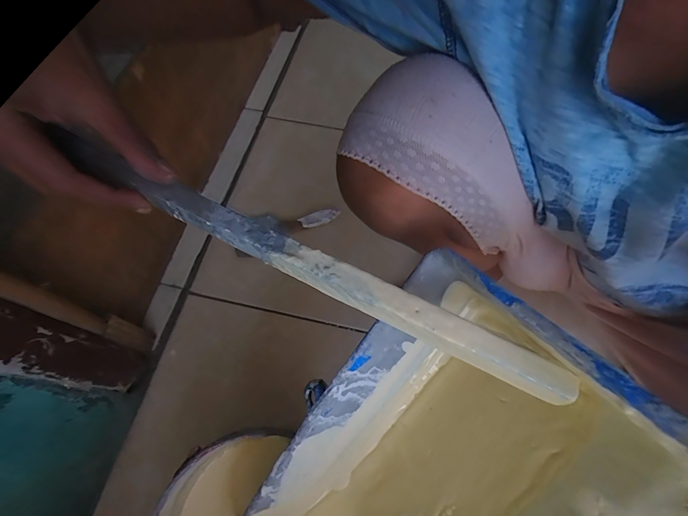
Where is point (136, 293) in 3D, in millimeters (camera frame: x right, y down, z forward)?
(-296, 51, 517)

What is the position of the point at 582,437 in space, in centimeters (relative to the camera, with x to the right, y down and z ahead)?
(12.3, 9.3, 18.7)

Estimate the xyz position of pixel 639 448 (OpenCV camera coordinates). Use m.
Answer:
(0.134, 0.087, 0.165)

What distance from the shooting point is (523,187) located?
246mm

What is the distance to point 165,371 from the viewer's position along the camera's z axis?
52.6 cm

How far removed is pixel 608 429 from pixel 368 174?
0.188 metres

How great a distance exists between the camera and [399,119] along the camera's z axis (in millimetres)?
211

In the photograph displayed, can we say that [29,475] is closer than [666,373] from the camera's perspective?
No

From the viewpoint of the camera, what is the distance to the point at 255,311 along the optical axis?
591 millimetres

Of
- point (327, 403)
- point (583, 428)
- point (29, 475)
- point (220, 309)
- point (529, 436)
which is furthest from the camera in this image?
point (220, 309)

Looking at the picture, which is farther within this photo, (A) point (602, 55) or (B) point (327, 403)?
(B) point (327, 403)

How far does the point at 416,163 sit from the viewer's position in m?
0.211

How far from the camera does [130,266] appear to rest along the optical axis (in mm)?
468

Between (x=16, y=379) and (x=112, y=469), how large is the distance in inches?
9.09

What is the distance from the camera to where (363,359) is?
0.813 ft

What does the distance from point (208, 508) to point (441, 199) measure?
364mm

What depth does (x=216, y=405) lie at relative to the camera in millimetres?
511

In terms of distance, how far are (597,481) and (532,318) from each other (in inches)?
3.41

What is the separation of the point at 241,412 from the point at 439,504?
35.0 cm

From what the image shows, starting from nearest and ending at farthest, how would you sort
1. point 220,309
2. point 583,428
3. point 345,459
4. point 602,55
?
point 602,55
point 583,428
point 345,459
point 220,309

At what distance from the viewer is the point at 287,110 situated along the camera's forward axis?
79.9 cm

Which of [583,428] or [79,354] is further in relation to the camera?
[79,354]

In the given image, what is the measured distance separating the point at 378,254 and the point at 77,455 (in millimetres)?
476
